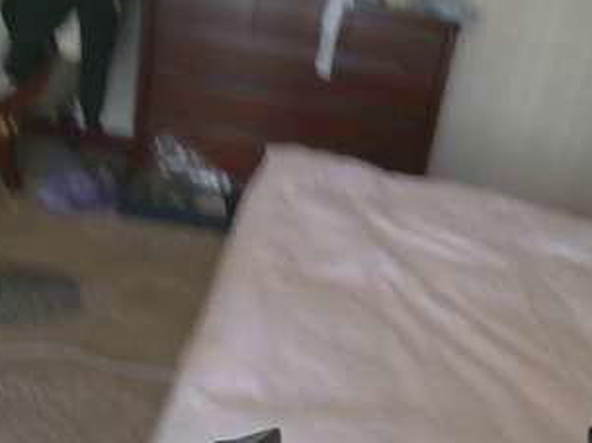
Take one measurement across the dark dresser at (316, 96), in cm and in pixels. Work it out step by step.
Physical span ≈ 113.7 cm
Edge pixels: (142, 58), (434, 122)
Apparent span = √((434 − 142)² + (122 − 58)²) = 299 px
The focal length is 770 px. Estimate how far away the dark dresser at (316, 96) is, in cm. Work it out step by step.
Depth = focal length × physical span / apparent span = 770 × 113.7 / 299 = 292.8 cm
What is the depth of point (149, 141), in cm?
296.8
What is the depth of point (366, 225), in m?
1.298
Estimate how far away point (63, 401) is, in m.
1.710
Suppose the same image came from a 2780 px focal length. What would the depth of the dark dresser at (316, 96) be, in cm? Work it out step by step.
Depth = focal length × physical span / apparent span = 2780 × 113.7 / 299 = 1057.1 cm
